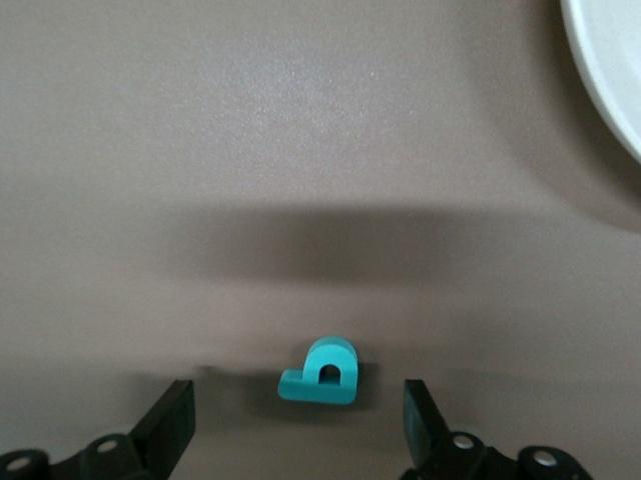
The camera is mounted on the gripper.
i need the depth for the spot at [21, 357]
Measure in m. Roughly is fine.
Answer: Approximately 0.16 m.
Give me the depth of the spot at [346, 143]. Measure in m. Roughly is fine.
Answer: Approximately 0.15 m.
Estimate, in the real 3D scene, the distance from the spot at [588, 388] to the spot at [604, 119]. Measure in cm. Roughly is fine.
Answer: Approximately 11 cm.
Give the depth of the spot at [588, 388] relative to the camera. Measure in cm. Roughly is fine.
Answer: Approximately 16 cm.
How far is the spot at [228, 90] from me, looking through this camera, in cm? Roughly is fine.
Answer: Approximately 14 cm.
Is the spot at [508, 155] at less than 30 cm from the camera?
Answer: Yep.
